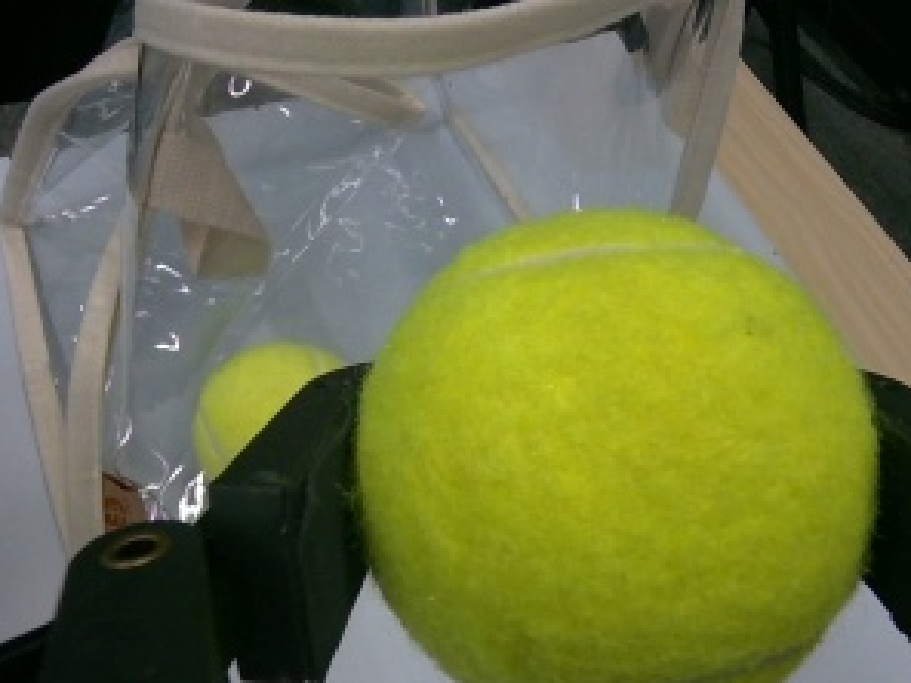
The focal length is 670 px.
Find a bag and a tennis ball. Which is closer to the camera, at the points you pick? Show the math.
Bag: at (269, 161), depth ≈ 37.2 cm
Tennis ball: at (620, 459), depth ≈ 6.4 cm
Comparison: 6.4 < 37.2
Closer: tennis ball
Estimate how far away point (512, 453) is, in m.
0.065
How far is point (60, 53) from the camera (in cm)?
108.0
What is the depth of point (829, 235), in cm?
42.0
